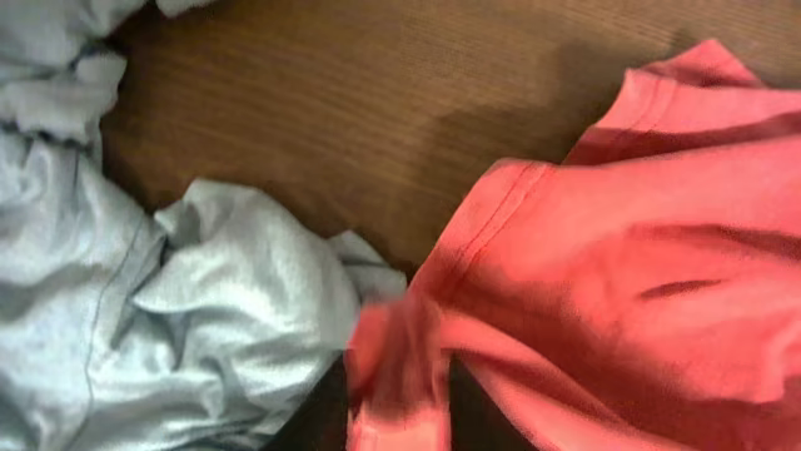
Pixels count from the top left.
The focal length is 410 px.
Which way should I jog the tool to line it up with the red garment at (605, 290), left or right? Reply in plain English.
To grasp the red garment at (605, 290), the jaws have to slide right.

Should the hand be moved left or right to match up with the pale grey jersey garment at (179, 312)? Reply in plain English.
To bring the tool in line with the pale grey jersey garment at (179, 312), nudge it left.

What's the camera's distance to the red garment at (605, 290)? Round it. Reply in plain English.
Looking through the camera, the red garment at (605, 290) is about 16 centimetres away.

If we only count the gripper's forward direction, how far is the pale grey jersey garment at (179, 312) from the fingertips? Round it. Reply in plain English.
Looking down the gripper's axis, the fingertips are behind the pale grey jersey garment at (179, 312) by 6 centimetres.

